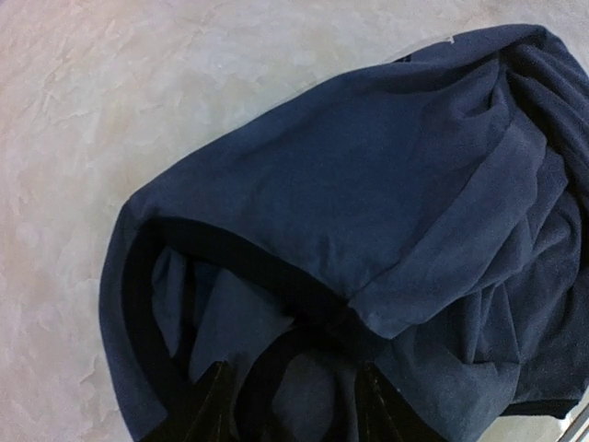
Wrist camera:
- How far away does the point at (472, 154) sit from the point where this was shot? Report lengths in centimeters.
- 14.1 centimeters
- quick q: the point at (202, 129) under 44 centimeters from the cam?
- yes
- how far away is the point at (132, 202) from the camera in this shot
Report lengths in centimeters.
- 14.7 centimeters
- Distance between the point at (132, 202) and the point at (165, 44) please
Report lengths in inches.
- 4.9 inches
